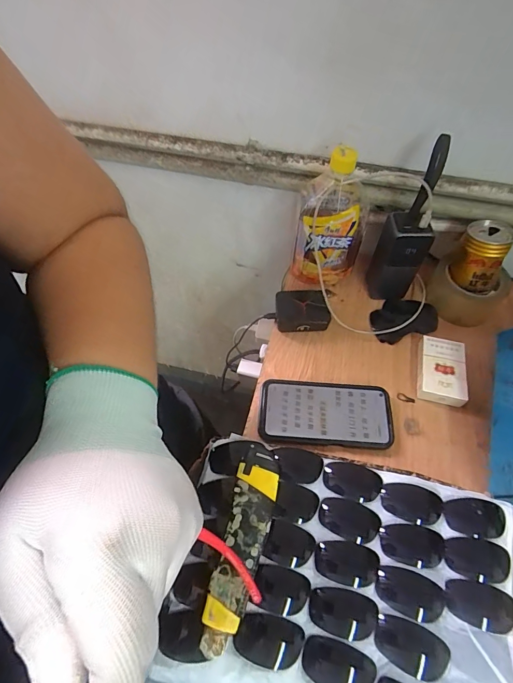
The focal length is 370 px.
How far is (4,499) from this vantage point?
153 mm

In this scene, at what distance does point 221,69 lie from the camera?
487 mm

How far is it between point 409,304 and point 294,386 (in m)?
0.23

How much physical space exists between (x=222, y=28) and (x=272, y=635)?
0.63m

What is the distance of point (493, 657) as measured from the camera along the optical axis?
0.28 meters

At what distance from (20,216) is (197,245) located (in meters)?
0.52

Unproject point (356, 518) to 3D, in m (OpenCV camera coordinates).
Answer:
(0.100, 0.175, 0.365)

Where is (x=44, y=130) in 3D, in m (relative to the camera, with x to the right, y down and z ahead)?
(-0.132, -0.132, 0.237)

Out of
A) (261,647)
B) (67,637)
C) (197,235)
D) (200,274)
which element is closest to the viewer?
(67,637)

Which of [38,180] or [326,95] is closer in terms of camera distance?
[38,180]

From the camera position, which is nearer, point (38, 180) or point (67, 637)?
point (67, 637)

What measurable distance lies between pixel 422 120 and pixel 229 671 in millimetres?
643

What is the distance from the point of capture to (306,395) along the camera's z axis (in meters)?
0.48

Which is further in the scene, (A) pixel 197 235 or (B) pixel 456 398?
(A) pixel 197 235

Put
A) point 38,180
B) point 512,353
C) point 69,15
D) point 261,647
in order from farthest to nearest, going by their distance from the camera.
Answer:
point 69,15 > point 512,353 > point 261,647 > point 38,180

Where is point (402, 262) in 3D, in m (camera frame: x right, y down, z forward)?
(0.204, -0.110, 0.517)

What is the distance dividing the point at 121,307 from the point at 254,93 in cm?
41.8

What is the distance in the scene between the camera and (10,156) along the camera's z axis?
0.21m

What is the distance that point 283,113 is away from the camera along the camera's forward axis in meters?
0.53

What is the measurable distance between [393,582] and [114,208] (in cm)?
41.2

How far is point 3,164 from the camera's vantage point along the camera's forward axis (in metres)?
0.21

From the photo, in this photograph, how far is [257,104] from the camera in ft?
1.72

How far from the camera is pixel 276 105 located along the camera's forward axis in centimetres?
51.8
